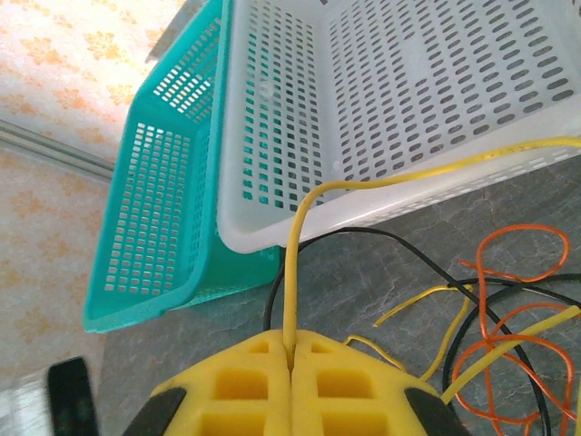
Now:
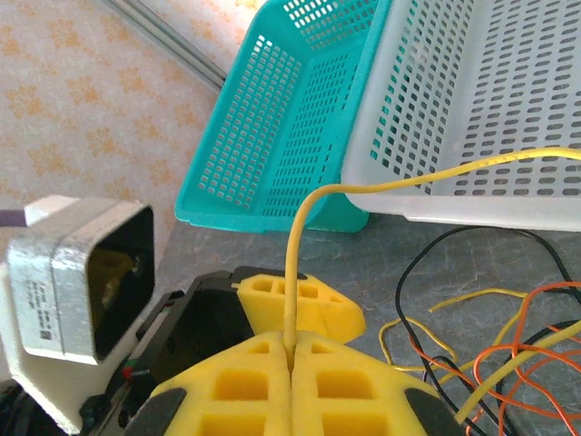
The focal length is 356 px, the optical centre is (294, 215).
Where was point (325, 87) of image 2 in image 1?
hidden
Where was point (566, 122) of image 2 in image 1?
[416, 111]
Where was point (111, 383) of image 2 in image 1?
out of view
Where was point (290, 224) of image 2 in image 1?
[179, 295]
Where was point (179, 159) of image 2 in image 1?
hidden
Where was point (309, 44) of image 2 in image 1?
[190, 119]
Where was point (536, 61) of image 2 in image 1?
[376, 70]
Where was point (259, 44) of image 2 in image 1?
[140, 131]
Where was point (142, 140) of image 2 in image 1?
[52, 261]
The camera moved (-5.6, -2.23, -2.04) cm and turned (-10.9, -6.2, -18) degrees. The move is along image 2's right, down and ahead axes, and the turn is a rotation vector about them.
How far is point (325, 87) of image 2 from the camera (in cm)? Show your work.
Same point in image 1: hidden, so can't triangulate
Depth by eye ≈ 50.7 cm
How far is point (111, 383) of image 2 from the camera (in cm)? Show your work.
Same point in image 1: out of view, so can't triangulate
Depth by eye ≈ 13.8 cm
